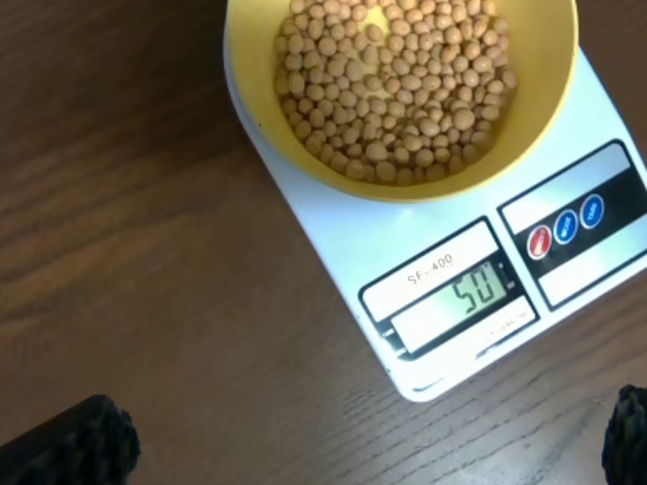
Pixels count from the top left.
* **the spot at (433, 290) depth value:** 24.0 centimeters.
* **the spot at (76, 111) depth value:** 26.8 centimeters.
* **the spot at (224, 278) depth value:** 26.3 centimeters.
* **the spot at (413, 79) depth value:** 21.0 centimeters.
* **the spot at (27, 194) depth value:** 26.7 centimeters.
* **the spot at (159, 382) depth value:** 26.3 centimeters.
